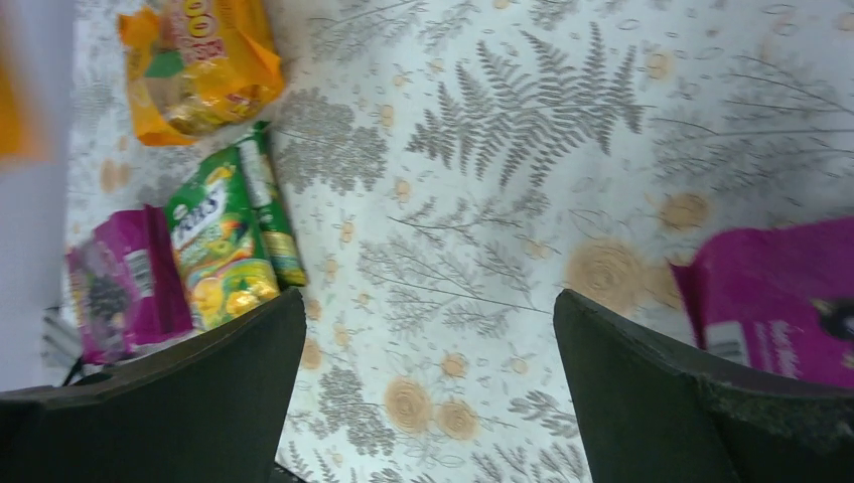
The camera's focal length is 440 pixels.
> If you stood beside the camera facing the same way as the lens, which side is the orange candy bag at (205, 79) on, left or right?
left
> With col = int(2 * x / width), which index would the purple grape candy bag at (766, 281) get, column 1 or column 0?
column 1
